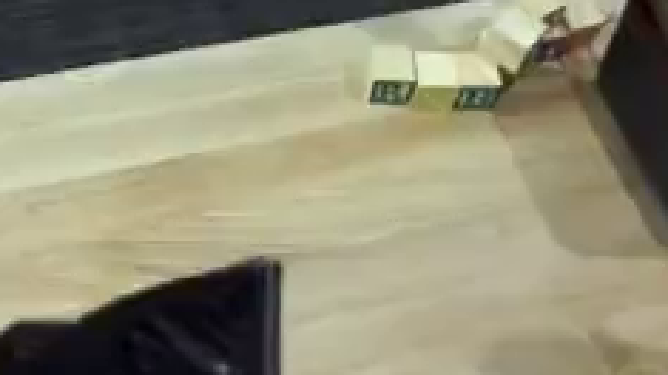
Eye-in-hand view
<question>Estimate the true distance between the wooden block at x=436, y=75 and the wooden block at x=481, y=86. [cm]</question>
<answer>approx. 3.3cm</answer>
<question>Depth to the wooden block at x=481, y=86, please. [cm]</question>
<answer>approx. 72.9cm</answer>
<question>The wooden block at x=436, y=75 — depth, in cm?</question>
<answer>approx. 72.6cm</answer>
